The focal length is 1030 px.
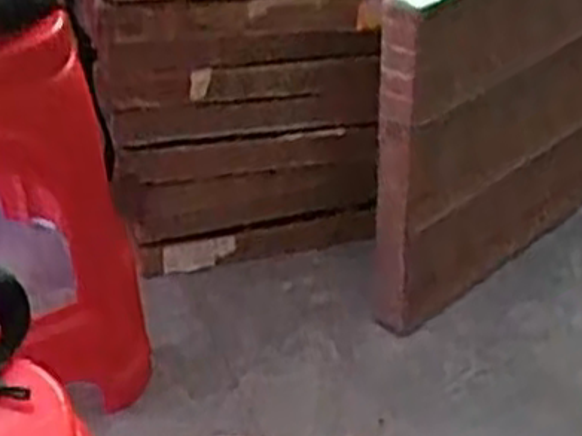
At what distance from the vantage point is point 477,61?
4.086 ft

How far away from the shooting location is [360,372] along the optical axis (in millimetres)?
1290

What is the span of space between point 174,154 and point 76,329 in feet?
0.882

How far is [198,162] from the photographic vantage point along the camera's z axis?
1.333m

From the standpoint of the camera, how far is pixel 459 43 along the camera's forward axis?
3.938 ft

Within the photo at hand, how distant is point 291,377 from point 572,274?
1.574 ft

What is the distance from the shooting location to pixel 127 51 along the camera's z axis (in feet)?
3.905

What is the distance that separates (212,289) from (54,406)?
768mm

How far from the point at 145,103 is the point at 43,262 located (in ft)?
1.244

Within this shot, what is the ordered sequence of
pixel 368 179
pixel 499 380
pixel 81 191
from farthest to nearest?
pixel 368 179
pixel 499 380
pixel 81 191

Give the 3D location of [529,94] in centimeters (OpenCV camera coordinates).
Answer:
(32.0, -16.6, 138.2)

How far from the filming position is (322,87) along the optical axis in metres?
1.330

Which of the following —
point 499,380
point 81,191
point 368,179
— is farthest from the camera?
point 368,179

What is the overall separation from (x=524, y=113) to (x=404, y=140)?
0.283 m

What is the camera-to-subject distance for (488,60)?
1.263 metres

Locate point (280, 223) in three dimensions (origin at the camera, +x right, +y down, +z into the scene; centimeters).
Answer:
(-1.4, 0.8, 143.4)

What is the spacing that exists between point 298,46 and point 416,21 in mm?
185

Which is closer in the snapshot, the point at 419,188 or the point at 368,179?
the point at 419,188

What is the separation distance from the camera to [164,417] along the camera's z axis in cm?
124.1

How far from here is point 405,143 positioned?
1.186 meters

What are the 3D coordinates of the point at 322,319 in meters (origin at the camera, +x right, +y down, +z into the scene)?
(0.041, 0.132, 1.361)

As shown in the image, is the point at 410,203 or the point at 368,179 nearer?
the point at 410,203

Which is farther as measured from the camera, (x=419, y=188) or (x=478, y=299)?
(x=478, y=299)
